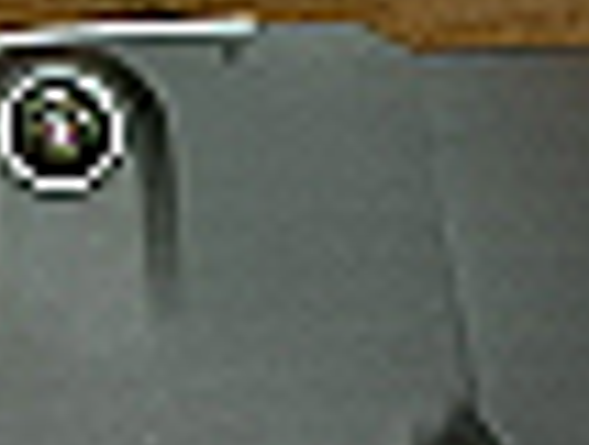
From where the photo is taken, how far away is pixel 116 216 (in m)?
0.437

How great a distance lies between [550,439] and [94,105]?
0.840 ft

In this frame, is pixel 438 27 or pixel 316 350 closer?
pixel 316 350

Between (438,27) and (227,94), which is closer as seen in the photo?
(227,94)

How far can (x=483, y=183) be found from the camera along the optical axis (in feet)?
1.675

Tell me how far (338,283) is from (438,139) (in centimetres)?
11.2

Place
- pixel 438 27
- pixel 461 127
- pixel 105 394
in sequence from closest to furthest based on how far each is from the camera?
1. pixel 105 394
2. pixel 461 127
3. pixel 438 27

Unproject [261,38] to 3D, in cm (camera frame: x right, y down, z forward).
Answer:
(-1.5, -8.4, 47.5)

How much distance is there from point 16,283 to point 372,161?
167 mm

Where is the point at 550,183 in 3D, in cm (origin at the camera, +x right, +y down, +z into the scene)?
(13.0, -1.9, 52.0)

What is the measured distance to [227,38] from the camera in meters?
0.472

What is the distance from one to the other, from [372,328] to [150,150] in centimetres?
12.5

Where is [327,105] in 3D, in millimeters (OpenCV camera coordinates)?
(15, -53, 471)

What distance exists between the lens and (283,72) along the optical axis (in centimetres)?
47.3

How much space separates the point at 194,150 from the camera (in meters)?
0.453

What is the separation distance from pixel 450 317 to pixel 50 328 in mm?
174

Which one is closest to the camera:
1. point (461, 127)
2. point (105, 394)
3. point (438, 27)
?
point (105, 394)

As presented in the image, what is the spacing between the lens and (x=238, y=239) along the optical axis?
1.457 feet

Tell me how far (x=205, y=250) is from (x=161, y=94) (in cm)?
7.4

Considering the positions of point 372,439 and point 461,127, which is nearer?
point 372,439

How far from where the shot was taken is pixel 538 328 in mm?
487

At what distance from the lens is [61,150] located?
432mm

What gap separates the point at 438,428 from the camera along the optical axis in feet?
1.405
